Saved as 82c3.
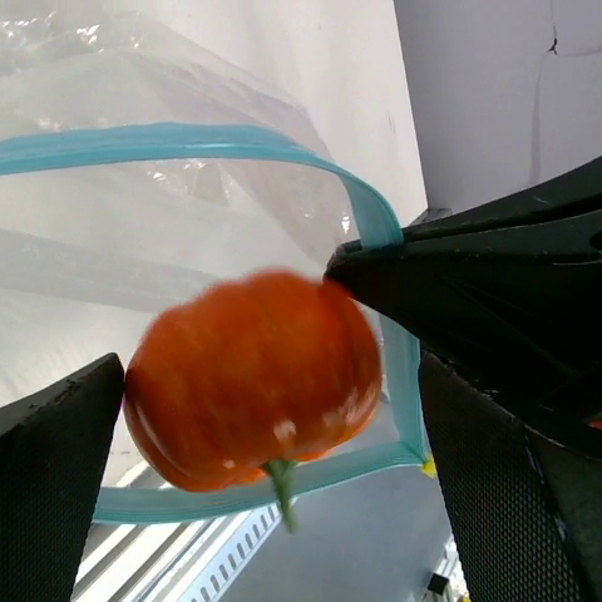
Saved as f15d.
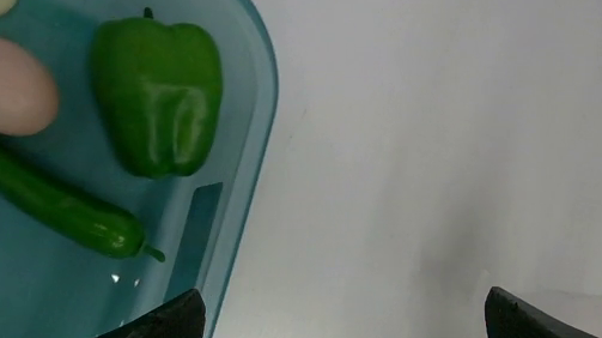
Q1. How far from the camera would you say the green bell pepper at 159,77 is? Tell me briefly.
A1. That's 26.1 cm.

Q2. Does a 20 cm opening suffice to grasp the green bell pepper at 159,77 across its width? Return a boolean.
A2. true

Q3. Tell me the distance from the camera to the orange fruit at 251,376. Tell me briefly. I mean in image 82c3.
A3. Roughly 12.4 cm from the viewpoint.

